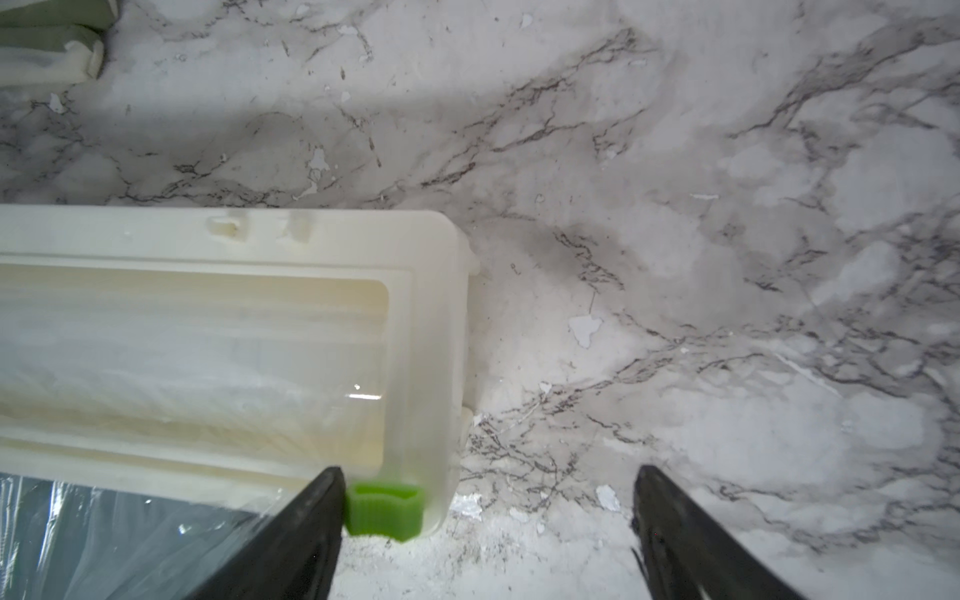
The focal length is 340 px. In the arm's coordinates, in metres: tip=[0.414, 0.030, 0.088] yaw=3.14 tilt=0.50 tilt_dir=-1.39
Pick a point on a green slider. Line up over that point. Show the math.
Green slider: pixel (385, 507)
Going straight down, the gripper lands at: (498, 408)
Error right in the picture ≈ -0.027 m
Error up in the picture ≈ -0.004 m
Picture right, in the arm's axes = (cos(yaw), sin(yaw)) = (cos(3.14), sin(3.14)) = (-1.000, 0.002)
Picture up, in the arm's axes = (-sin(yaw), cos(yaw)) = (-0.002, -1.000)
Move = error right · picture right + error up · picture up = -0.027 · (-1.000, 0.002) + (-0.004) · (-0.002, -1.000) = (0.027, 0.004) m
New position = tip + move = (0.414, 0.030) + (0.027, 0.004) = (0.441, 0.034) m
Length of the move = √(0.027² + 0.004²) = 0.027 m
Lined up to begin with (within 0.02 m)? 0.027 ≥ 0.02, so no
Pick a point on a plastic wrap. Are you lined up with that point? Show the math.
Plastic wrap: pixel (88, 542)
Going straight down, the gripper lands at: (498, 408)
Error right in the picture ≈ -0.251 m
Error up in the picture ≈ -0.087 m
Picture right, in the arm's axes = (cos(yaw), sin(yaw)) = (cos(3.14), sin(3.14)) = (-1.000, 0.002)
Picture up, in the arm's axes = (-sin(yaw), cos(yaw)) = (-0.002, -1.000)
Move = error right · picture right + error up · picture up = -0.251 · (-1.000, 0.002) + (-0.087) · (-0.002, -1.000) = (0.251, 0.086) m
New position = tip + move = (0.414, 0.030) + (0.251, 0.086) = (0.665, 0.116) m
Length of the move = √(0.251² + 0.086²) = 0.265 m
Lined up (within 0.02 m)? 0.265 ≥ 0.02, so no
